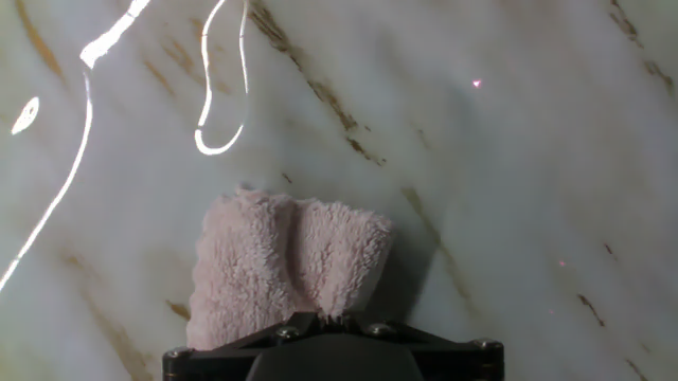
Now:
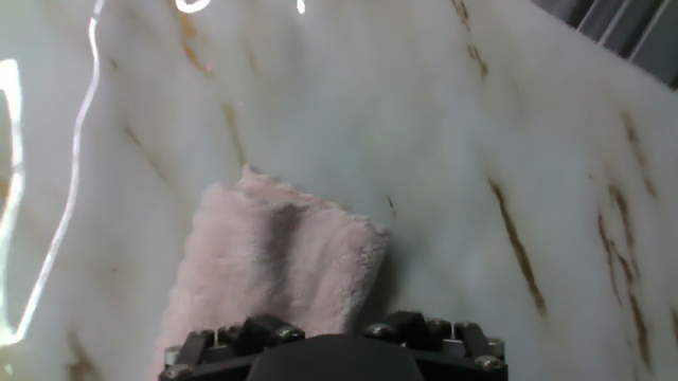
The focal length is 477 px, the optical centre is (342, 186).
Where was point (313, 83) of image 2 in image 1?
[492, 143]
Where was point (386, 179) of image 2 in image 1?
[599, 226]
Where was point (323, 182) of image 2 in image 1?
[533, 245]
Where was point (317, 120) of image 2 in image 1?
[507, 181]
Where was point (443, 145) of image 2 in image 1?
[650, 174]
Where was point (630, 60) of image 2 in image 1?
out of view
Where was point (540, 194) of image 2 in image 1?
out of view
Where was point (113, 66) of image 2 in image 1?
[285, 178]
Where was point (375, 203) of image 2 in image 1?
[595, 255]
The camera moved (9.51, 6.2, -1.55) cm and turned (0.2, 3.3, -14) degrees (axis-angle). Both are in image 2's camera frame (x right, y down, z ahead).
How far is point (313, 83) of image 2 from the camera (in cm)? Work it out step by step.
Match in image 1: (492, 143)
Lens distortion: small
Without the rotation = (492, 143) rotated by (-0.2, -3.3, 14) degrees = (468, 179)
Parallax in x = 468 - 313 = 155 px
Pixels from centre = 468 - 342 = 126 px
Depth = (focal length * move right - pixels from centre * move ahead) / parallax = (477 * 9.51 - 126 * (-1.55)) / 155 = (4536.27 - (-195.3)) / 155 = 4731.57 / 155 = 30.5 cm
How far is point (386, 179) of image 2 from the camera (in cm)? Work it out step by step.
Match in image 1: (599, 226)
Lens distortion: small
Without the rotation = (599, 226) rotated by (-0.2, -3.3, 14) degrees = (548, 283)
Parallax in x = 548 - 386 = 162 px
Pixels from centre = 548 - 342 = 206 px
Depth = (focal length * move right - pixels from centre * move ahead) / parallax = (477 * 9.51 - 206 * (-1.55)) / 162 = (4536.27 - (-319.3)) / 162 = 4855.57 / 162 = 30.0 cm
